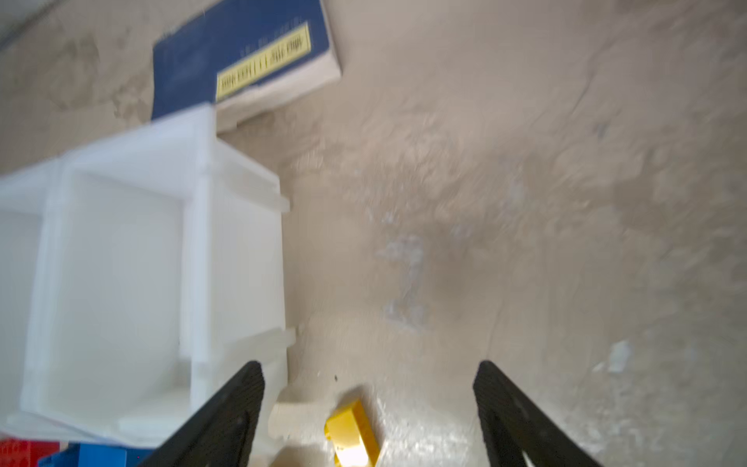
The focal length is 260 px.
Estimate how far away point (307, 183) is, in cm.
20.7
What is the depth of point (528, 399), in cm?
7.5
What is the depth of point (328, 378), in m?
0.179
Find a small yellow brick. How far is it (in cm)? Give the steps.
Position in the image: (353, 429)
Opposite edges: (332, 444), (372, 430)
Span in the image = √((372 - 332)² + (444 - 430)²) = 42 px
Physical span ≈ 2.5 cm
Distance = focal length × physical span / span in the image = 260 × 2.5 / 42 = 15.5 cm
